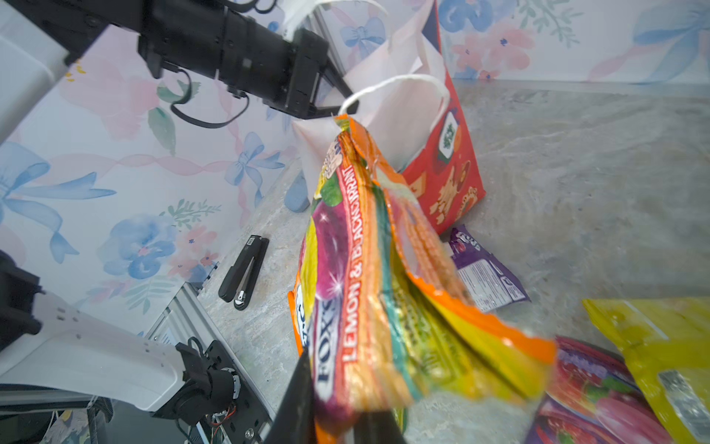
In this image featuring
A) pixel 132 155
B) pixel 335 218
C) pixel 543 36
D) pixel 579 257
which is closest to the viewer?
pixel 335 218

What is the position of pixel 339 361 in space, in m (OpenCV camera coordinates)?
(0.001, 0.034, 0.065)

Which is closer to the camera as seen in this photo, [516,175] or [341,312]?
[341,312]

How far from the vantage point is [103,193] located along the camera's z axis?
1.587 ft

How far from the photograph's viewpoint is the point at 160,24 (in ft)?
0.623

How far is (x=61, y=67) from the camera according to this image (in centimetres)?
16.4

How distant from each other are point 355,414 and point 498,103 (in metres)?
0.591

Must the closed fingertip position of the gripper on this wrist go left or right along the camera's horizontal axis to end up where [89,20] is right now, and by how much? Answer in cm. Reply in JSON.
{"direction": "left", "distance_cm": 15.8}

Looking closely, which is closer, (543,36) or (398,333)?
(398,333)

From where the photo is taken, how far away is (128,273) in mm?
564

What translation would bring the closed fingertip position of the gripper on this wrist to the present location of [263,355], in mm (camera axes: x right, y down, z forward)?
(-136, 185, 378)

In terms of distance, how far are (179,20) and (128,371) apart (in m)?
0.349

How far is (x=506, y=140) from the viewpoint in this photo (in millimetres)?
447

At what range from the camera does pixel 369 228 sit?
8.2cm

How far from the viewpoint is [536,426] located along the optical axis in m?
0.272

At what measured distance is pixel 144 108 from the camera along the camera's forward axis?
0.484 m

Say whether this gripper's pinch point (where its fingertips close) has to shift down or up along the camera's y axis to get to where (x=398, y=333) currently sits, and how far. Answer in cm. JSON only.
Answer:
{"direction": "up", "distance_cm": 2.4}

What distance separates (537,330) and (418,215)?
1.133ft

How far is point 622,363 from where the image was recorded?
269mm

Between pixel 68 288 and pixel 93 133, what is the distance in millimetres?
294

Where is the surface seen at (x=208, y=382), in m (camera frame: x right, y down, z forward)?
(-0.199, 0.235, 0.392)

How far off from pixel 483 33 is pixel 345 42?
1.181ft

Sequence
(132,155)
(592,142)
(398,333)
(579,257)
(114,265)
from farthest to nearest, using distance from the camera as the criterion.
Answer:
1. (114,265)
2. (132,155)
3. (592,142)
4. (579,257)
5. (398,333)

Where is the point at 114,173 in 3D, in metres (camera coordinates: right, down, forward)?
(-0.431, -0.090, 0.485)

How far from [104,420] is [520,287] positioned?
0.876 m

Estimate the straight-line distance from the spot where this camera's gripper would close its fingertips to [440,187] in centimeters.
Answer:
23.8

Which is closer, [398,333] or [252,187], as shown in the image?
[398,333]
